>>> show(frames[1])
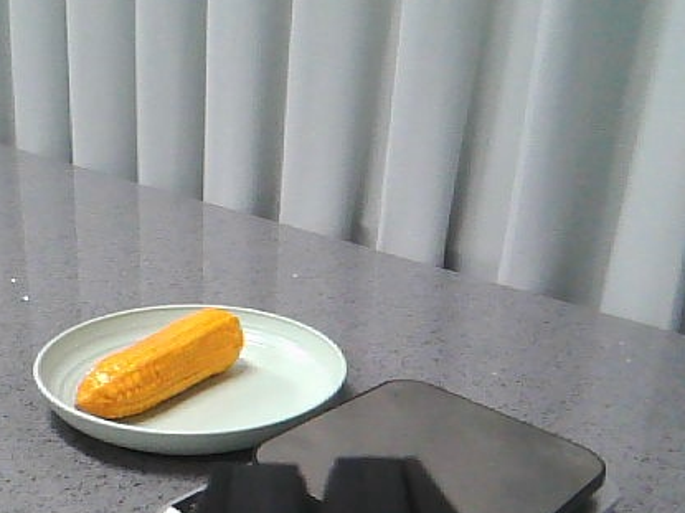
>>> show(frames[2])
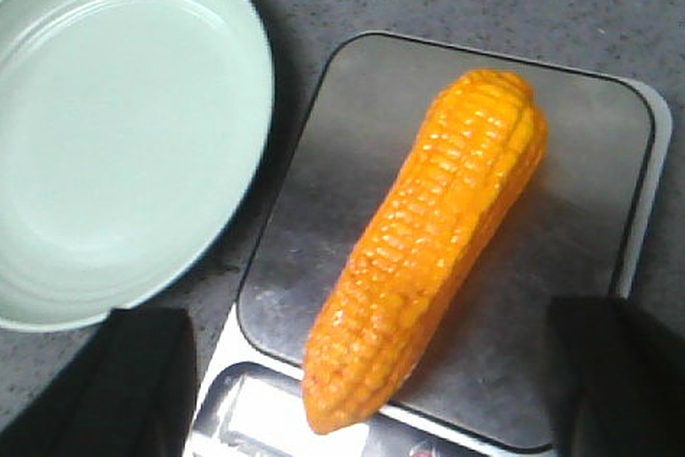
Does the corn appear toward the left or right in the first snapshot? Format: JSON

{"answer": "left"}

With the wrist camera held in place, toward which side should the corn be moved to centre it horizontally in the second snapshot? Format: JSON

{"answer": "left"}

